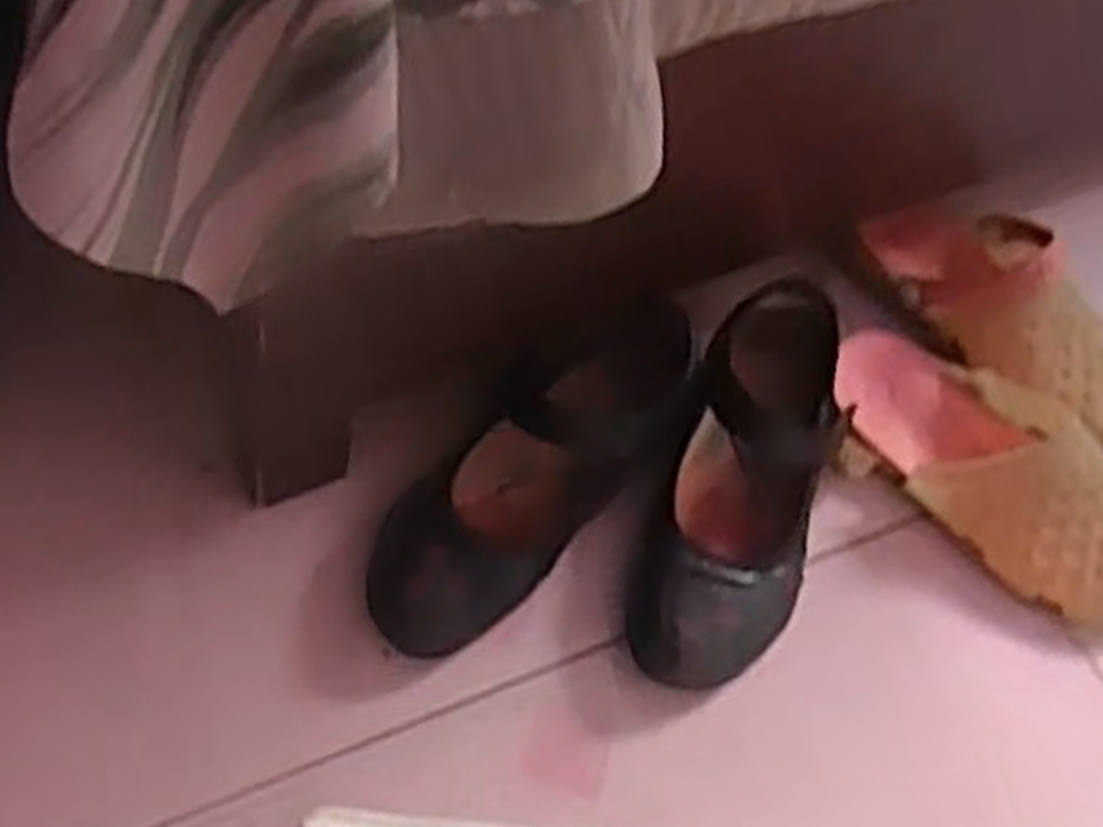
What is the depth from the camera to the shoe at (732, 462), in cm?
78.0
